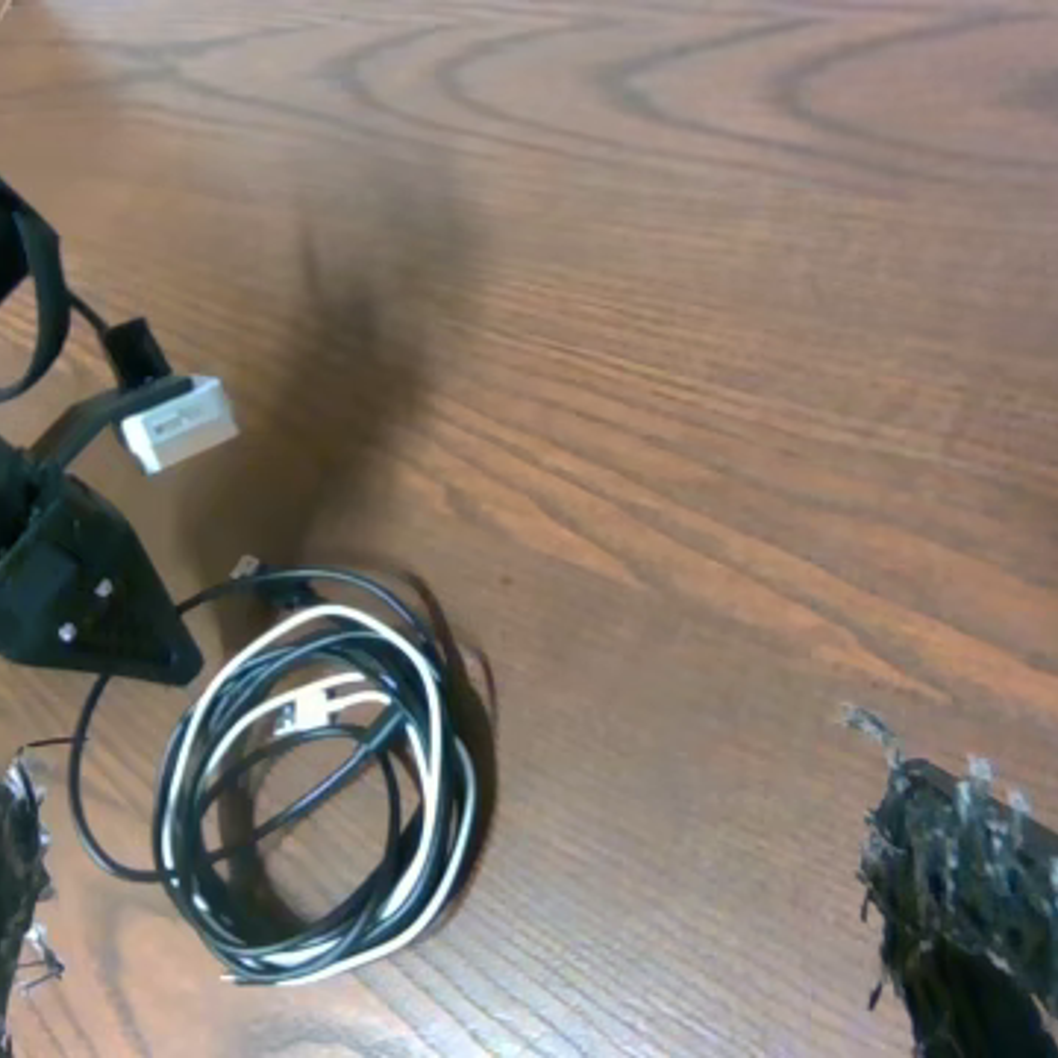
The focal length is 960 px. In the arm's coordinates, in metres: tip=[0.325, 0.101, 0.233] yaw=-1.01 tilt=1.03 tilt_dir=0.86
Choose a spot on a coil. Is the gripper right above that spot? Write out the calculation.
Coil: pixel (451, 809)
Where the gripper would land: (787, 1017)
Gap right in the picture ≈ -0.103 m
Gap up in the picture ≈ 0.069 m
Picture right, in the arm's axes = (cos(yaw), sin(yaw)) = (cos(-1.01), sin(-1.01)) = (0.532, -0.847)
Picture up, in the arm's axes = (-sin(yaw), cos(yaw)) = (0.847, 0.532)
Move = gap right × picture right + gap up × picture up = -0.103 × (0.532, -0.847) + 0.069 × (0.847, 0.532) = (0.004, 0.124) m
Goal = tip + move = (0.325, 0.101) + (0.004, 0.124) = (0.329, 0.225) m
Distance to move = √(0.004² + 0.124²) = 0.124 m
Lined up (within 0.02 m)? 0.124 ≥ 0.02, so no
